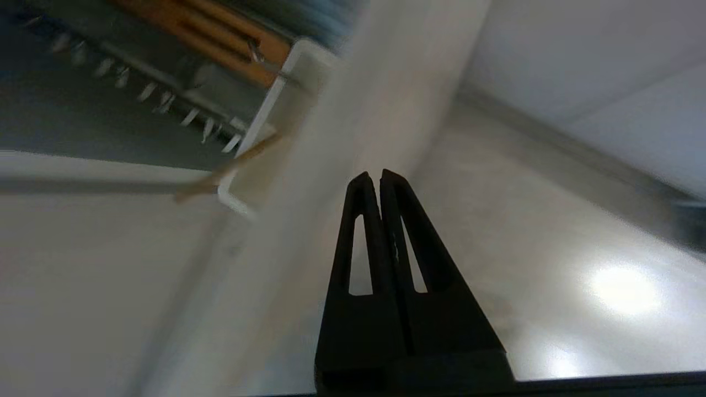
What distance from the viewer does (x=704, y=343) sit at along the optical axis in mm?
769

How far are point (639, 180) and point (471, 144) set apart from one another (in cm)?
37.4

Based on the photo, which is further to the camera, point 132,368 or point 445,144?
point 445,144

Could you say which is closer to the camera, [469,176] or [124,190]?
[124,190]

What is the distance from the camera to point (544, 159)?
834 millimetres

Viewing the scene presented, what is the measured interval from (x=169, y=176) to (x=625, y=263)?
0.93m

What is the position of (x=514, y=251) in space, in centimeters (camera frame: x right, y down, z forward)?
(39.0, 11.3, 85.1)

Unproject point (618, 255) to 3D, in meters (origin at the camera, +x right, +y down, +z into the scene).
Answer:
(0.605, 0.114, 0.803)

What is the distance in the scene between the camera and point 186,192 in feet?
1.31

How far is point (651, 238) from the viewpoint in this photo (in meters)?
0.79

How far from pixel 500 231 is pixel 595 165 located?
258 millimetres

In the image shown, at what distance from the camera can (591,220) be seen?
81.5cm

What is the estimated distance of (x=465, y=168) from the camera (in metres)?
0.87

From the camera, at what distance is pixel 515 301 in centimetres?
85.0

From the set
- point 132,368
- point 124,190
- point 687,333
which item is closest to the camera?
point 124,190

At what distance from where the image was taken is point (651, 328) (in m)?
0.79

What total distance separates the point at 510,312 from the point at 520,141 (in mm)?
408

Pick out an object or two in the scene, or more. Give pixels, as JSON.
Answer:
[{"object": "white utensil cup", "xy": [276, 118]}]
